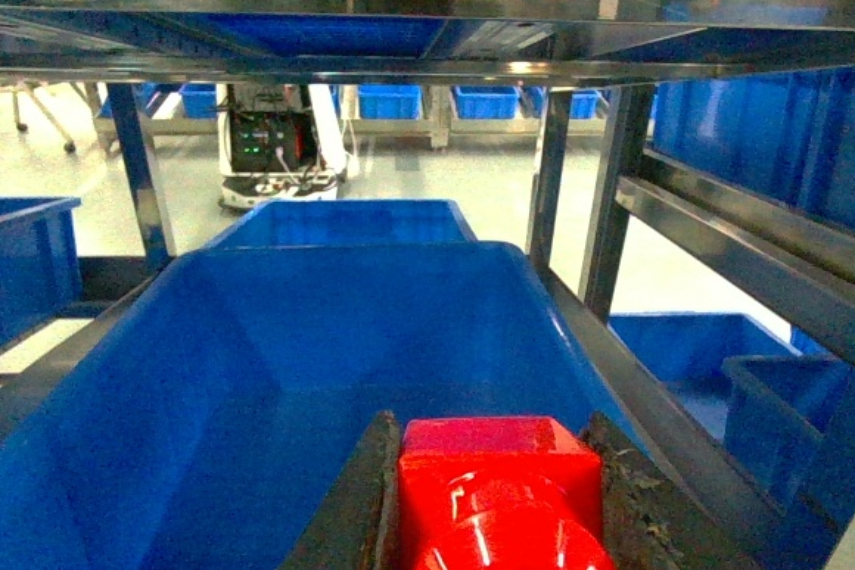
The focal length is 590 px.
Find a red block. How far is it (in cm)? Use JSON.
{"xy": [501, 514], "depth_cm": 7.4}
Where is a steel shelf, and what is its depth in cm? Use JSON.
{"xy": [602, 190], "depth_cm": 98.6}
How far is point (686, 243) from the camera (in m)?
0.77
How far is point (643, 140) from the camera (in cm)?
94.2
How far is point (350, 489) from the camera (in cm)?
7.7
